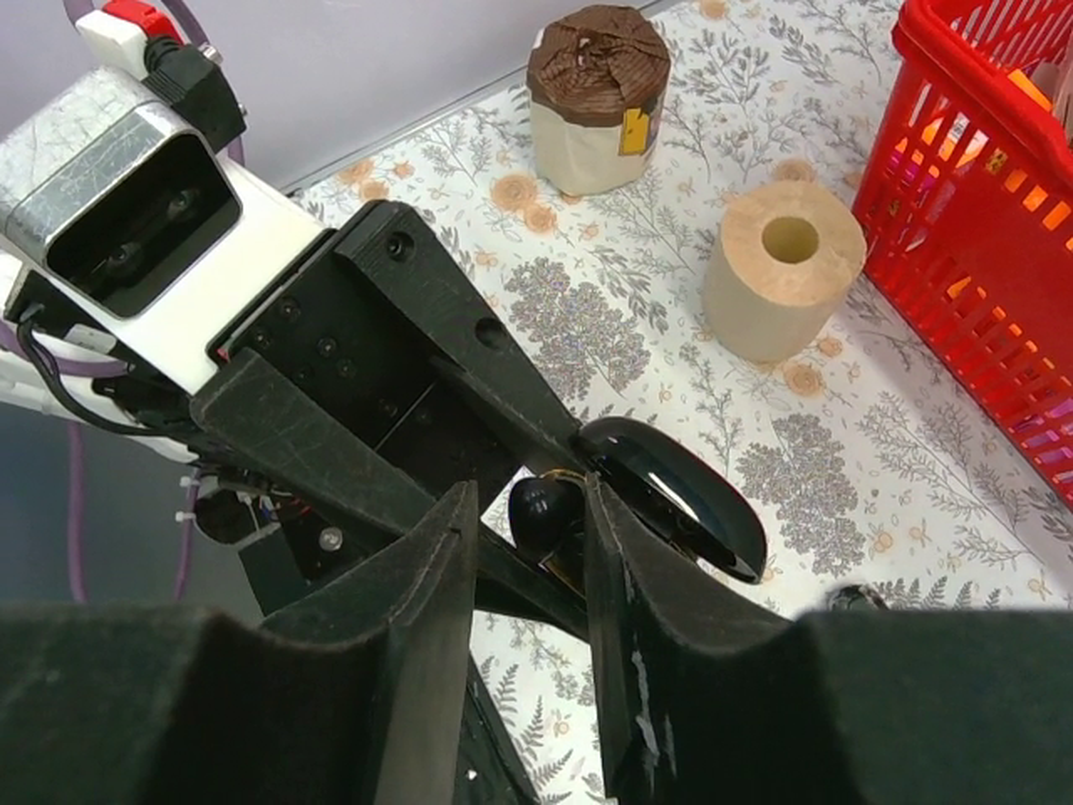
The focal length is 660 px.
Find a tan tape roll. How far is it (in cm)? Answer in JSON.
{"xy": [785, 269], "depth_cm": 47.0}
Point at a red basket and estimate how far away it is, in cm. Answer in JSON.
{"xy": [990, 218], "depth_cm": 40.8}
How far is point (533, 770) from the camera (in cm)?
48.1
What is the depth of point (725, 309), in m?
0.522
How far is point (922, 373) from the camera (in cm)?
54.7
